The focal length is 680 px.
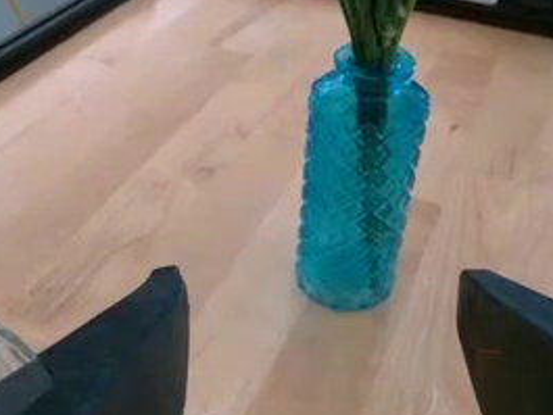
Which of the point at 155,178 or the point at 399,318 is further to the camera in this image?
the point at 155,178

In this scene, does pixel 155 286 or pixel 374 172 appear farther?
pixel 374 172

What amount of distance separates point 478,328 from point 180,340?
0.142 feet

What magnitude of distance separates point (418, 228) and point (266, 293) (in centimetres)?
10.5

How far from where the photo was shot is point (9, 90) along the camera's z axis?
0.505m

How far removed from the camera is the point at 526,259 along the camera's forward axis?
38.7cm

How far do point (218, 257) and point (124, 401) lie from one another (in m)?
0.306

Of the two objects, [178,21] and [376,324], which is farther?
[178,21]

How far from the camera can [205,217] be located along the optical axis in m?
0.402

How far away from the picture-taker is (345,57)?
0.944ft

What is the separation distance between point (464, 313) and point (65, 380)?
0.061 m

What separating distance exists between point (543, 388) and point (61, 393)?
0.054 metres

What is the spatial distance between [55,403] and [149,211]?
1.137ft

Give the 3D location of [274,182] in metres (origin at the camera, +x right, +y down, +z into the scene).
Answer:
(-0.002, -0.016, 0.432)

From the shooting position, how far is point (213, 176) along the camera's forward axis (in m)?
0.433

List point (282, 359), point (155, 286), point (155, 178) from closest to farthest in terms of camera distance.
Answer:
point (155, 286)
point (282, 359)
point (155, 178)

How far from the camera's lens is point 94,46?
1.850ft

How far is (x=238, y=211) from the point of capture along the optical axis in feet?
1.340

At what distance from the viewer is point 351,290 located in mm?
341

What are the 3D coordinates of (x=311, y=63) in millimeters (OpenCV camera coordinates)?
(29, -118, 555)

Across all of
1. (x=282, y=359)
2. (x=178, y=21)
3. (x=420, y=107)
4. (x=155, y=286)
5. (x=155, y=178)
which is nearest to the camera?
(x=155, y=286)

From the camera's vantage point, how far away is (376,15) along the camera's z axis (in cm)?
26.0

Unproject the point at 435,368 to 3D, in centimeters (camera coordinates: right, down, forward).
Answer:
(7.5, 7.7, 32.7)
